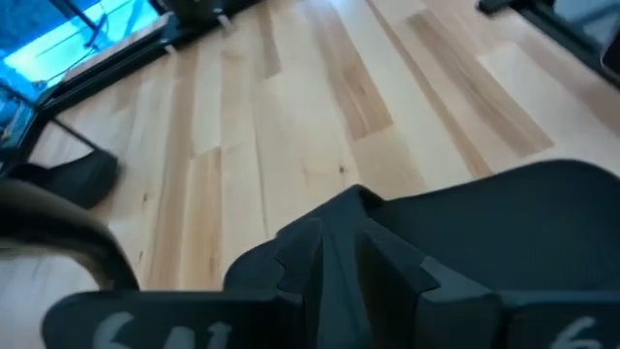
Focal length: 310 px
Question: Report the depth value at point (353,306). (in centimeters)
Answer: 14.6

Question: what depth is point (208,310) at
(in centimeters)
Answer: 3.4

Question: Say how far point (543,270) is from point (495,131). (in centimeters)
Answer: 11.5

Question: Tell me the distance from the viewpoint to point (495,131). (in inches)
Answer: 9.2

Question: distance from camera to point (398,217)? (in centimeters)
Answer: 19.8

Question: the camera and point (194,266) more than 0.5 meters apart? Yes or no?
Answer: No

